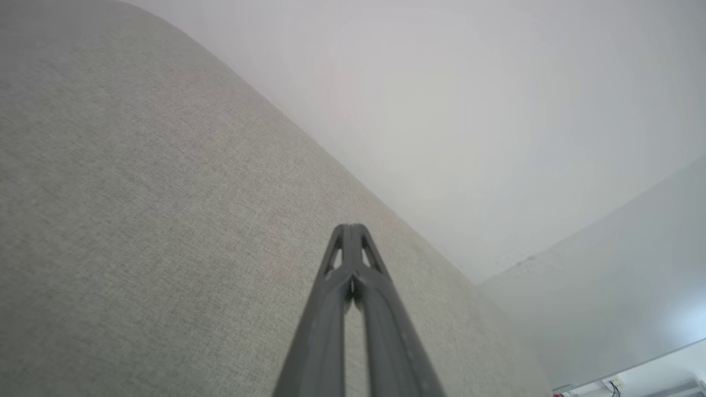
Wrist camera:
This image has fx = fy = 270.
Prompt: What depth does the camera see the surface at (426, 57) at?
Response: 53.8 centimetres

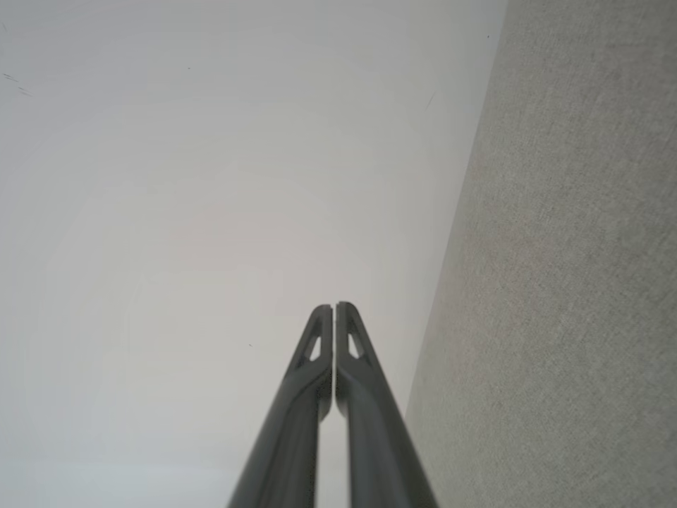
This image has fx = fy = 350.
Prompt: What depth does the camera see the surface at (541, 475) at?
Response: 21.5 centimetres

